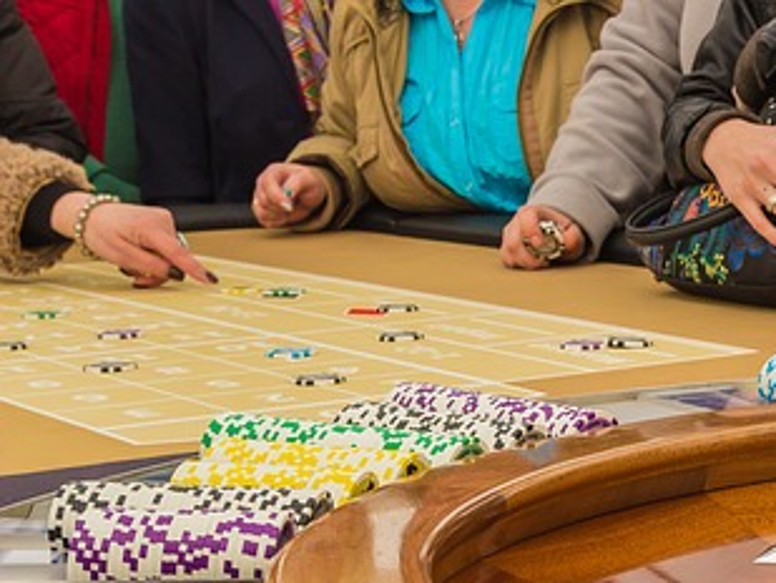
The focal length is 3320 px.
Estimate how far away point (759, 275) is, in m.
2.920
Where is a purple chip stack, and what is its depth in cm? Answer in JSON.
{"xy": [174, 544], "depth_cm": 165.3}
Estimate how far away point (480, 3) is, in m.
4.196
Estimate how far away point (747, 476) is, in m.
1.790
